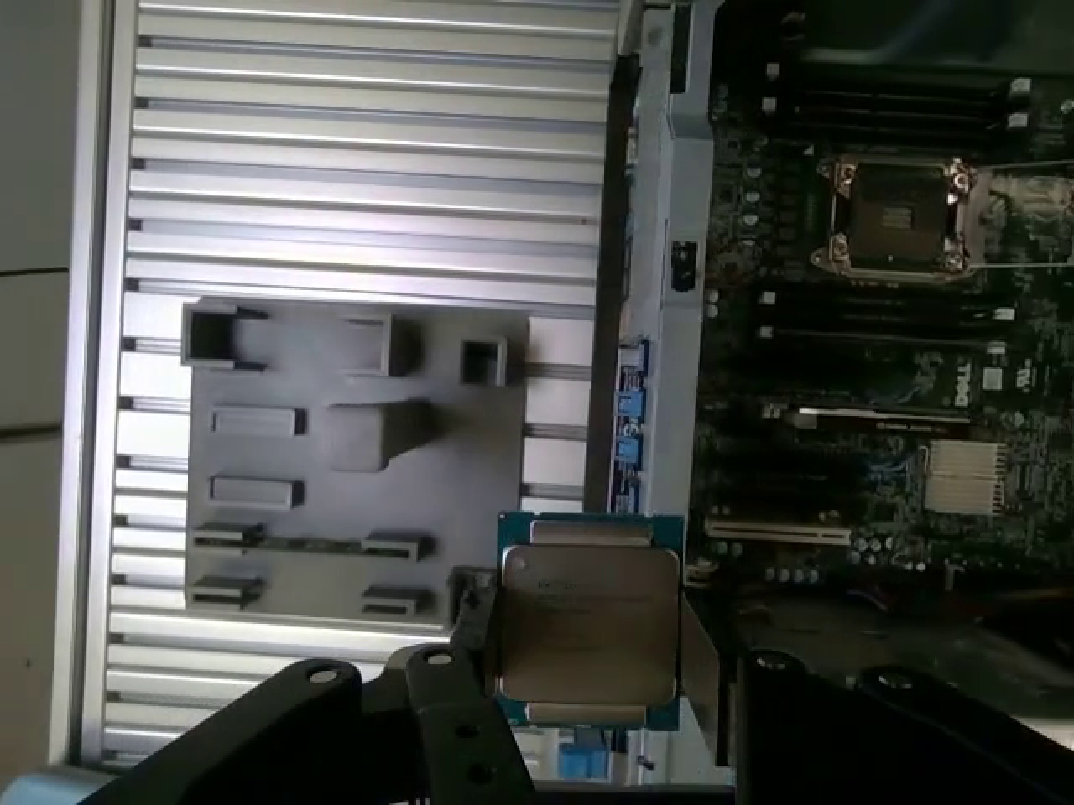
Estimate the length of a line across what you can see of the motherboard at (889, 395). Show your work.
True size ≈ 32.2 cm
Edge pixels: (879, 594), (906, 68)
Size in pixels = √((906 - 879)² + (594 - 68)²) = 527 px
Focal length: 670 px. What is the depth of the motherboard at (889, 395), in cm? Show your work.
Distance = focal length · true size / size in pixels = 670 · 32.2 / 527 = 40.9 cm
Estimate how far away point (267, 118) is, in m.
0.432
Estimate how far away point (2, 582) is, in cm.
130.9
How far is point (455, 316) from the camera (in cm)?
42.9
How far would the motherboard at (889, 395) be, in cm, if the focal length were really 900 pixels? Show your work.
Distance = focal length · true size / size in pixels = 900 · 32.2 / 527 = 55.0 cm
